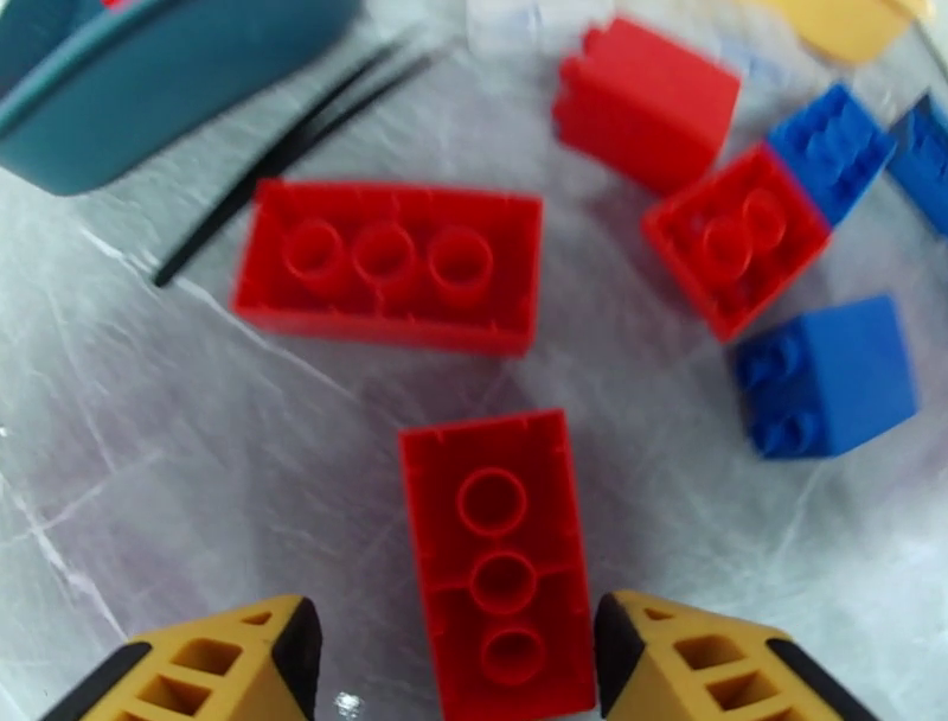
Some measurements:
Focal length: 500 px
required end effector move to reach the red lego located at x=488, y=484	0 in right, 1 in up, 1 in forward
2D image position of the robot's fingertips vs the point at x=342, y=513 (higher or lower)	lower
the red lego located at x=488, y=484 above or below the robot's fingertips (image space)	above
